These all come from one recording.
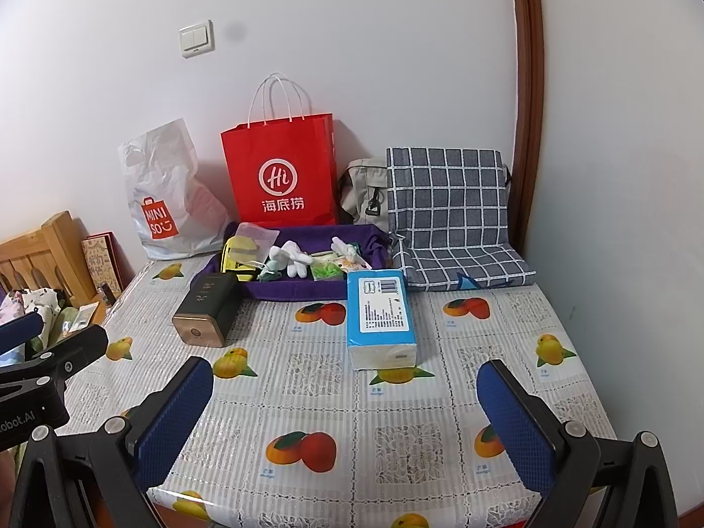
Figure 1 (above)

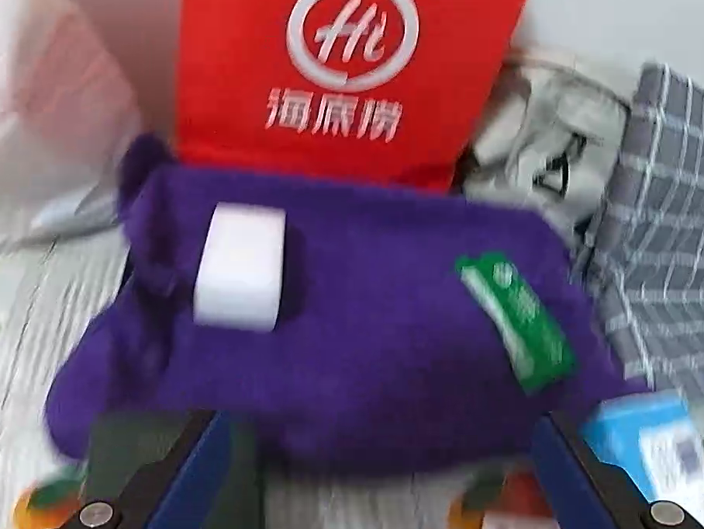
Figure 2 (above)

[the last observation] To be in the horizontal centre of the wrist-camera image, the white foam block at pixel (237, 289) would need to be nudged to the right.
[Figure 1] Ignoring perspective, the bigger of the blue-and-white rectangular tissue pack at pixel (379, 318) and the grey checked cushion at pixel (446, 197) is the grey checked cushion.
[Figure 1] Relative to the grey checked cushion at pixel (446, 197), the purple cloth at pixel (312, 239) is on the left in the image.
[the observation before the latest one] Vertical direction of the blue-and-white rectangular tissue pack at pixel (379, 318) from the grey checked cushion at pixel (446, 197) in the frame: down
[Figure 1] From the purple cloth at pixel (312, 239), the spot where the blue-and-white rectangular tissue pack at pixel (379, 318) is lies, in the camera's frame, 120 millimetres right, 135 millimetres down and 278 millimetres back.
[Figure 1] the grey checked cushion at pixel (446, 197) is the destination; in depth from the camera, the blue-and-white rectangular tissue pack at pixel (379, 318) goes farther
